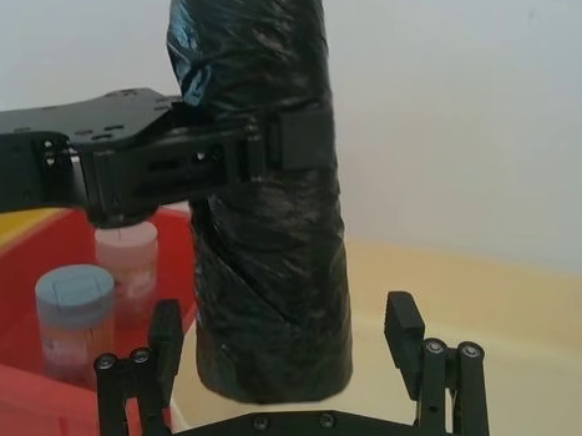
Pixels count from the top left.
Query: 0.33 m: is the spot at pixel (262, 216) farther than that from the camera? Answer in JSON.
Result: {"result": false}
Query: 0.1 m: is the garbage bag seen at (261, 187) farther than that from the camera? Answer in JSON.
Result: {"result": true}
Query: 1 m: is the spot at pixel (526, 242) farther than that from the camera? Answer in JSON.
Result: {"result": false}
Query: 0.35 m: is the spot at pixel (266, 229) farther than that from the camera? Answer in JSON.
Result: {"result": false}
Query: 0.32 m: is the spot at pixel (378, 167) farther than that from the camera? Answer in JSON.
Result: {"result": true}
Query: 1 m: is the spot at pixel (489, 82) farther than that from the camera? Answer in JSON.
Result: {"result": false}
